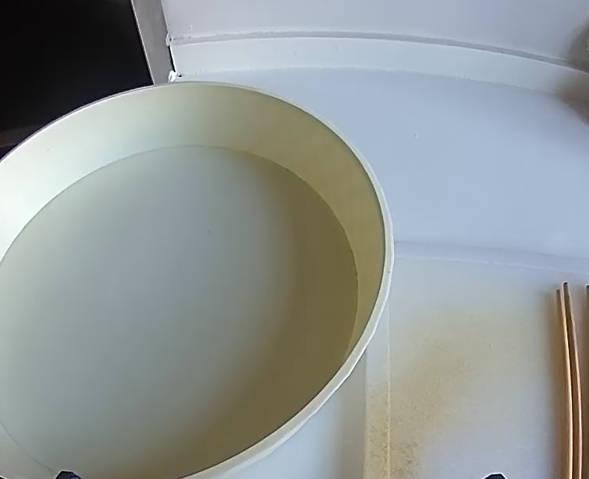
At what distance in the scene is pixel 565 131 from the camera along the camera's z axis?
43.6cm

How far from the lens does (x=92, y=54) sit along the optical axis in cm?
39.0

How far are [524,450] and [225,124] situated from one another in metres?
0.303

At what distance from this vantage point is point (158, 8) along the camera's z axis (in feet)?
1.402

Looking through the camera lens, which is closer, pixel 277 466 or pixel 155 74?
pixel 277 466

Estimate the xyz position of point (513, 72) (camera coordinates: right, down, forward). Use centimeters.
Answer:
(23.9, -19.6, 47.1)

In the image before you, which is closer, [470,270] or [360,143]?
[470,270]

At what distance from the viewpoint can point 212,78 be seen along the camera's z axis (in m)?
0.485

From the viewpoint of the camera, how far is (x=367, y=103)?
448mm

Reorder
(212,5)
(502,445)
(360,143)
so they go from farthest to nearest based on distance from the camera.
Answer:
(212,5) → (360,143) → (502,445)

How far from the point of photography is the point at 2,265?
0.311 m

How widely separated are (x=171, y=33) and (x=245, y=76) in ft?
0.306

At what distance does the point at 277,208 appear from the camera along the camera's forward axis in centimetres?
33.2

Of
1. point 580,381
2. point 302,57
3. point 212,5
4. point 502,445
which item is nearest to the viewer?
point 502,445

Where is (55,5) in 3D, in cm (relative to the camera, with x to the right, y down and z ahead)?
(-20.0, -21.6, 34.5)

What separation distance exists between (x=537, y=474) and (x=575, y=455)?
2.8 cm

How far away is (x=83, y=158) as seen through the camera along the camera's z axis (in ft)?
1.157

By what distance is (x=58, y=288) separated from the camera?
0.297 m

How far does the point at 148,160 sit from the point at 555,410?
0.344 meters

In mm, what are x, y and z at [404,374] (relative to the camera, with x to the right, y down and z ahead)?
(66, 78, 268)

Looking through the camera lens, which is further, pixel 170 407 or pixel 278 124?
pixel 278 124

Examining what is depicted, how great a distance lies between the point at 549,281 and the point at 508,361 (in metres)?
0.078

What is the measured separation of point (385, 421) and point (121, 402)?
0.151 metres
